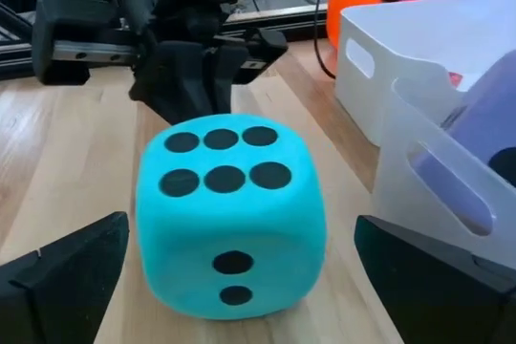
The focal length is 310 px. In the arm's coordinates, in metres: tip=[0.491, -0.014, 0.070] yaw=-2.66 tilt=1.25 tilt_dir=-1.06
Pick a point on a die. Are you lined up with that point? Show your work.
Die: pixel (204, 259)
Going straight down, the gripper lands at: (246, 257)
Offset right in the image ~ -0.016 m
Offset up in the image ~ -0.002 m
Image right, in the arm's axes = (cos(yaw), sin(yaw)) = (cos(-2.66), sin(-2.66)) = (-0.886, -0.463)
Image up, in the arm's axes = (-sin(yaw), cos(yaw)) = (0.463, -0.886)
Move = offset right * image right + offset up * image up = -0.016 * (-0.886, -0.463) + (-0.002) * (0.463, -0.886) = (0.013, 0.009) m
Goal = tip + move = (0.491, -0.014) + (0.013, 0.009) = (0.504, -0.005) m
Distance to move = sqrt(0.013**2 + 0.009**2) = 0.016 m
Lined up (within 0.02 m)? 0.016 < 0.02, so yes
